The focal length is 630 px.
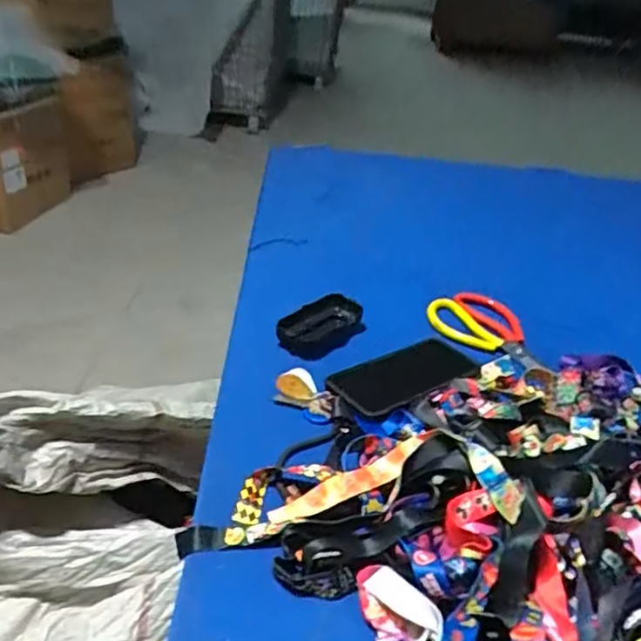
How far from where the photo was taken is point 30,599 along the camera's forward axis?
0.923 m

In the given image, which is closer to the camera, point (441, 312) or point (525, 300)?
point (441, 312)

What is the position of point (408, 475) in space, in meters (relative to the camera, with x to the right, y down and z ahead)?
(0.071, 0.125, 0.506)

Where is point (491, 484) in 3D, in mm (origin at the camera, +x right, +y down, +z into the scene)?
(128, 123, 470)

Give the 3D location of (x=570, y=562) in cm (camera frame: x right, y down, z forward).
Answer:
(17.3, 16.7, 43.3)

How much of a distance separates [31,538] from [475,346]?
68.1cm

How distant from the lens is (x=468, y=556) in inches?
16.45

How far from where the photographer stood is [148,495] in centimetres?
101.2

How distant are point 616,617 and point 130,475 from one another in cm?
74.0

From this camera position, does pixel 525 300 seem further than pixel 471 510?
Yes

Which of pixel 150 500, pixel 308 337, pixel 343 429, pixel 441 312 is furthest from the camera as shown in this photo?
pixel 150 500

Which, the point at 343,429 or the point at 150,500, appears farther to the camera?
the point at 150,500

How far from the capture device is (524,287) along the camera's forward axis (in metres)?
1.213

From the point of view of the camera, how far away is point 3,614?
0.915 meters

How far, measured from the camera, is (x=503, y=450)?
1.686 feet

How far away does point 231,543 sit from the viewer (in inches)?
18.65

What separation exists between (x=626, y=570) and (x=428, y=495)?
146 mm

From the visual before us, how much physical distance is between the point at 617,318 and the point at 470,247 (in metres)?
0.295

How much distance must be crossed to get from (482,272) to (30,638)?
0.980 metres

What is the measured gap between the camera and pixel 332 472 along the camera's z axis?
1.696 feet

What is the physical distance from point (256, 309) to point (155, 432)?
26.4cm

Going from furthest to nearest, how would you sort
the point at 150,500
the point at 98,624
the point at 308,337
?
the point at 150,500
the point at 98,624
the point at 308,337

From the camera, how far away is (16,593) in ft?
3.007
